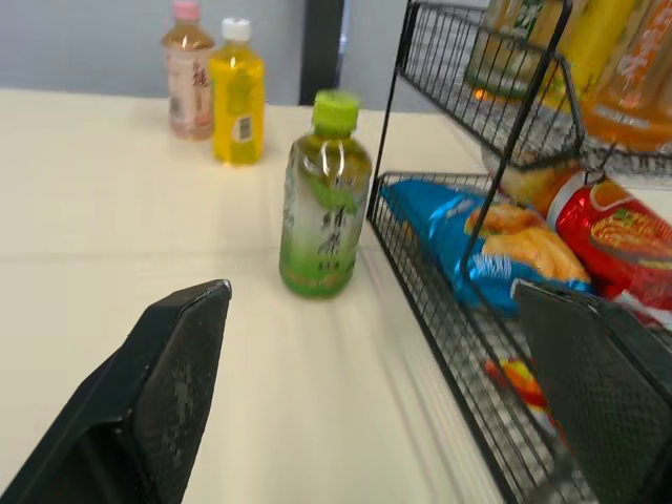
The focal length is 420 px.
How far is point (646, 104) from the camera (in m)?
0.254
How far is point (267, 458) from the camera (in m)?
0.232
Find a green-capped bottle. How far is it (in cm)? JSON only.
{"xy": [328, 177], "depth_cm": 27.8}
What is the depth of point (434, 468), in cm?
24.0
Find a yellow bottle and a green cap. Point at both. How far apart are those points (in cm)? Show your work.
Yellow bottle: pixel (236, 67), depth ≈ 42.9 cm
Green cap: pixel (337, 107), depth ≈ 26.2 cm
Gap in the image plane ≈ 14.6 cm
Depth gap = 42.9 − 26.2 = 16.7 cm
Distance = √(gap in the image plane² + depth gap²) = √(14.6² + 16.7²) = 22.2 cm
